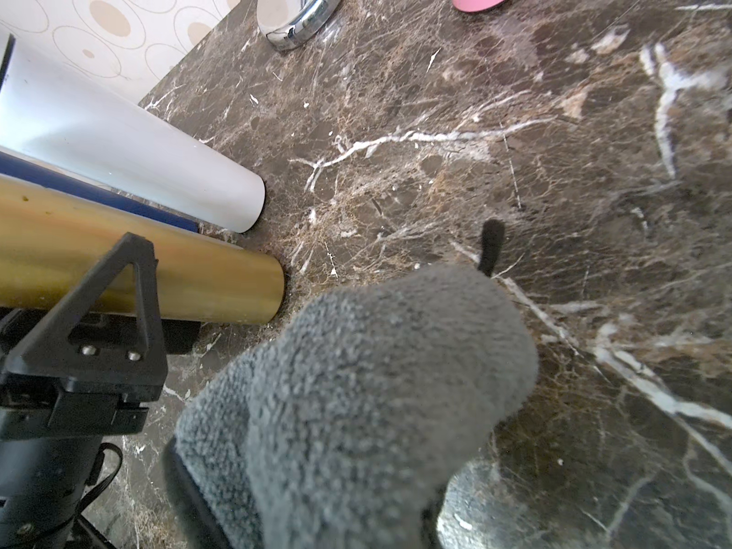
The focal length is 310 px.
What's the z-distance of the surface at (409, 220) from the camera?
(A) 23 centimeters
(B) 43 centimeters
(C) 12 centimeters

(A) 23 centimeters

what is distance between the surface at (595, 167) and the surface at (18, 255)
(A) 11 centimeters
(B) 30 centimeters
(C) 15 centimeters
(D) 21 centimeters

(B) 30 centimeters

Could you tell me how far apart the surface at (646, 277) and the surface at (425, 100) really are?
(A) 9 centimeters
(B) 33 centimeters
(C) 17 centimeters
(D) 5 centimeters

(C) 17 centimeters

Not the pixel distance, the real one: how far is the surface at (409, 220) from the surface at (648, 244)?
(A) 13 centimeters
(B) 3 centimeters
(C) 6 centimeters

(A) 13 centimeters

